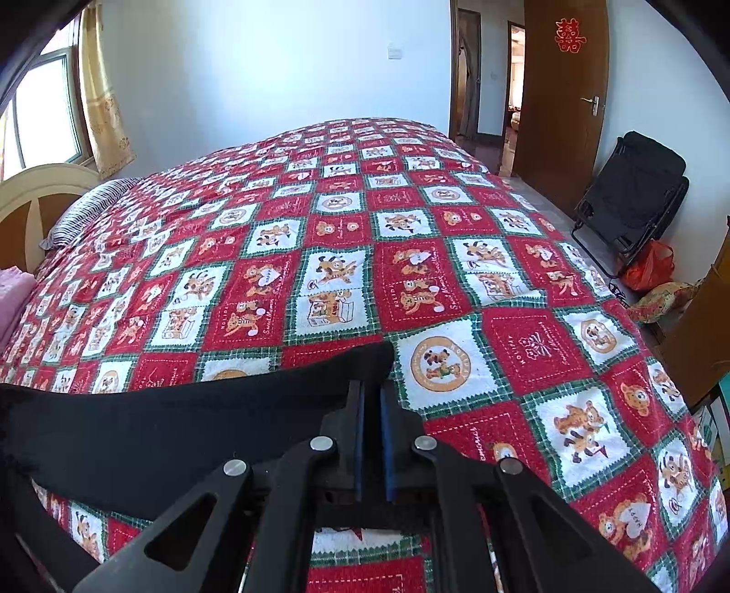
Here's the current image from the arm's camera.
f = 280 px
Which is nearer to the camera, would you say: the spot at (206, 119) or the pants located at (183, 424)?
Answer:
the pants located at (183, 424)
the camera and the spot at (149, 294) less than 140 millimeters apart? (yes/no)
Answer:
no
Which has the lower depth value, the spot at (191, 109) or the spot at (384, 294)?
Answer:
the spot at (384, 294)
